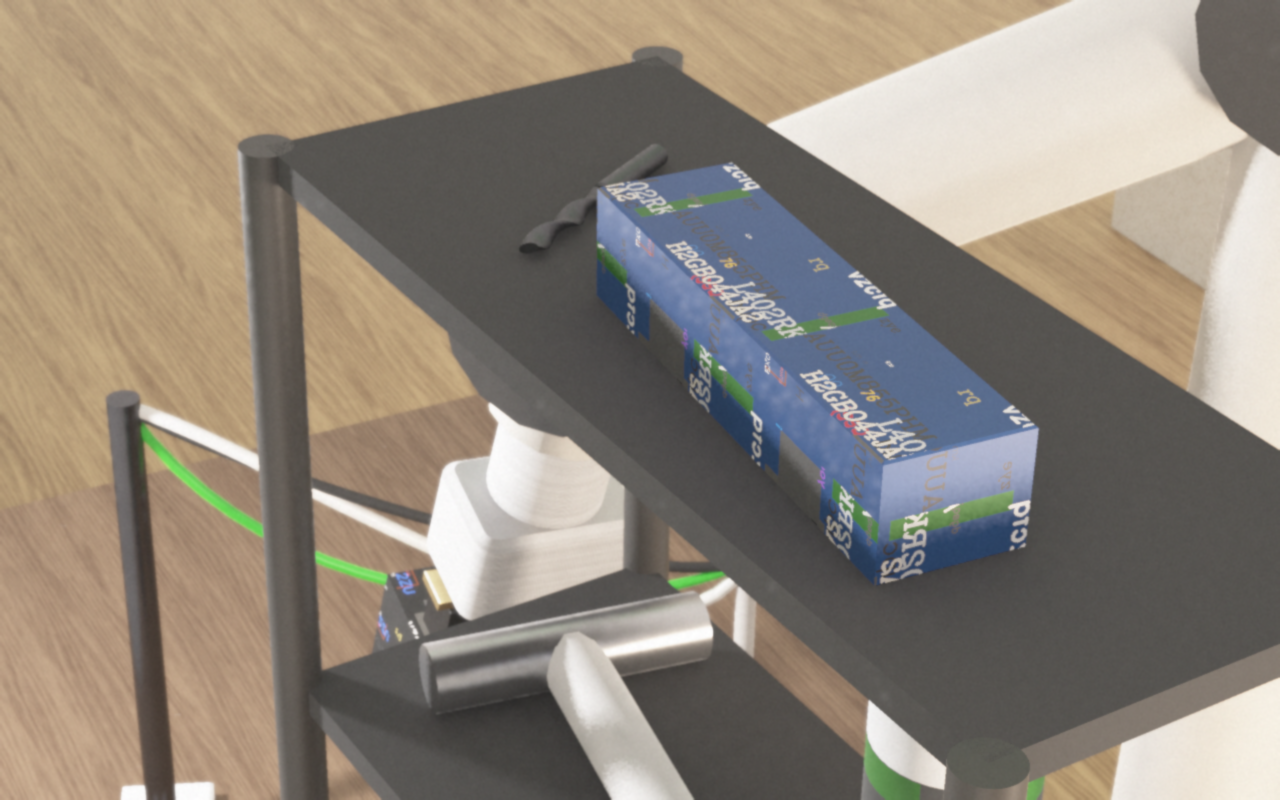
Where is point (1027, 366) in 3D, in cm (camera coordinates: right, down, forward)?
(11.4, -1.0, 76.6)

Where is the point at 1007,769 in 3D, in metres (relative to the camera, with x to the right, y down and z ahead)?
(0.085, 0.086, 0.602)

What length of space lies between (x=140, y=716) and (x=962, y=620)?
0.992 metres

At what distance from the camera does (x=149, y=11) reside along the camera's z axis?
4.925m

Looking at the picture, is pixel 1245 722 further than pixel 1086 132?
Yes

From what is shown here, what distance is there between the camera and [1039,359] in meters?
0.770

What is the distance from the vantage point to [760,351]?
0.698 meters

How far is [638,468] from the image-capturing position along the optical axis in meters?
0.715

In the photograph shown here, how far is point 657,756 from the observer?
3.039ft

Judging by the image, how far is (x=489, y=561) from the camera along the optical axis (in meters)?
1.166

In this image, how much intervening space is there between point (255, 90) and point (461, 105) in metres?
3.771

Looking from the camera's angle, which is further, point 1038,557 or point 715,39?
point 715,39

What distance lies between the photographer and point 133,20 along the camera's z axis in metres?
4.885

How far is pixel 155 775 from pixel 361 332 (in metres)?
2.303

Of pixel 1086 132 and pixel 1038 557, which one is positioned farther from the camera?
pixel 1086 132

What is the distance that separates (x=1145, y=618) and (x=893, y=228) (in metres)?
0.223

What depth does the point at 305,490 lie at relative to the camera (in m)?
0.953
